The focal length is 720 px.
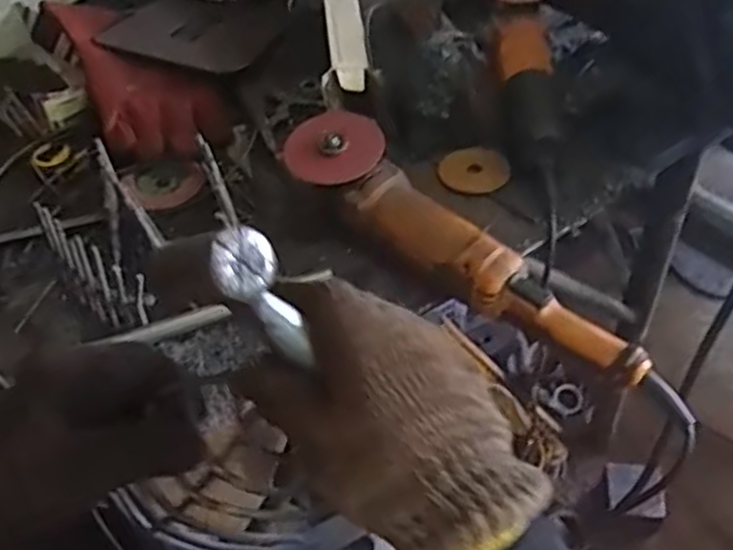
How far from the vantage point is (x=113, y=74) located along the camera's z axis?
2.700 feet

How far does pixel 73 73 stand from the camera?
96.6 centimetres

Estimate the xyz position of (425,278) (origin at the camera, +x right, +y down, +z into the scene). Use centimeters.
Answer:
(5.7, 0.3, 69.7)

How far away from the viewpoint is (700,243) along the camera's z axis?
5.413 feet

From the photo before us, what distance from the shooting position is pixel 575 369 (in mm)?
1486

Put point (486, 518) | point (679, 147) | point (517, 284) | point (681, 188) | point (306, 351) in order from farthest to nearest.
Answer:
point (681, 188) > point (679, 147) > point (517, 284) > point (306, 351) > point (486, 518)

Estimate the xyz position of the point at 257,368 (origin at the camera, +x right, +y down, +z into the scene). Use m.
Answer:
(-0.053, 0.045, 0.347)

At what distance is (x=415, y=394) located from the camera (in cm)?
31.0

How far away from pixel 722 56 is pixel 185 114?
0.580 meters

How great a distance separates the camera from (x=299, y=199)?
28.98 inches

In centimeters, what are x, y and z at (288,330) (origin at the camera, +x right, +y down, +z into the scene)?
(-3.5, 2.5, 32.7)

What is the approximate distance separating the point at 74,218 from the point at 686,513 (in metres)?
1.238

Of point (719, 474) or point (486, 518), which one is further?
point (719, 474)

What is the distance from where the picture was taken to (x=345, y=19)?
0.891 metres

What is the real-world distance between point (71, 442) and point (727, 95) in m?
0.660

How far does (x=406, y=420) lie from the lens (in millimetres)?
303

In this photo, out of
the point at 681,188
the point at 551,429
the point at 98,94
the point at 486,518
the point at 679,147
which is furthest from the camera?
the point at 551,429

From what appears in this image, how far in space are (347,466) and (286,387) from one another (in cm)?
5.4

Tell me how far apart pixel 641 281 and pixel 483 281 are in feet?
1.915

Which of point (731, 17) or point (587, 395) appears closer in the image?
point (731, 17)

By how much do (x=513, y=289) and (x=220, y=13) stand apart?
0.620 m

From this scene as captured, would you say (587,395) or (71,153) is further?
(587,395)

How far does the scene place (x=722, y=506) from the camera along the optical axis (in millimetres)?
1398
